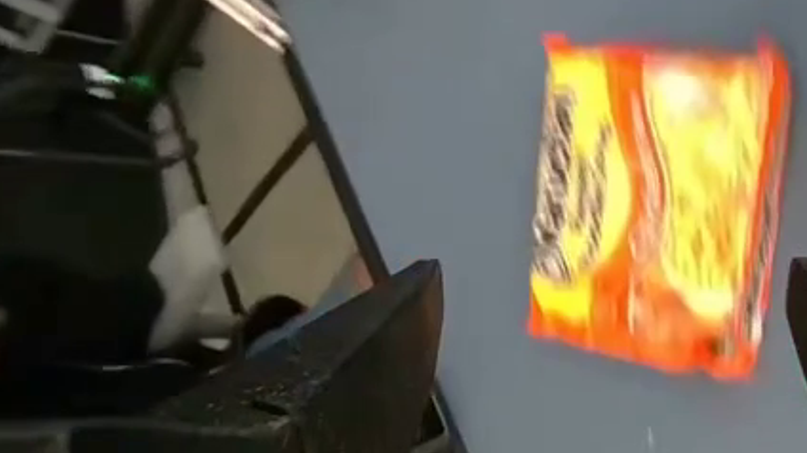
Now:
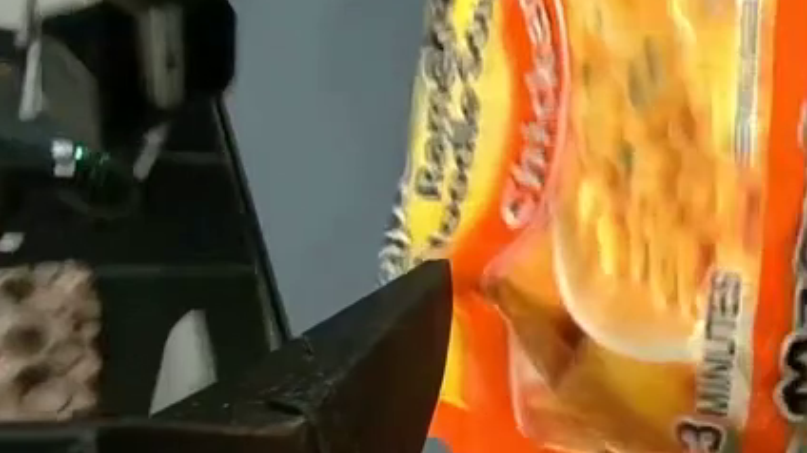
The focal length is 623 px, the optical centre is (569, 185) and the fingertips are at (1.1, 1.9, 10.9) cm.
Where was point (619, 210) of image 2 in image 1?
[698, 263]
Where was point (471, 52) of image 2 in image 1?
[598, 169]
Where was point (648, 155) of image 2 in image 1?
[710, 243]
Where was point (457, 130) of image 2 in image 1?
[590, 204]
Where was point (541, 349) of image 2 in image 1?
[651, 303]
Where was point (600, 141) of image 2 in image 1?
[688, 235]
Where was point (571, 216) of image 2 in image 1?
[673, 259]
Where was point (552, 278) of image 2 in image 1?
[666, 280]
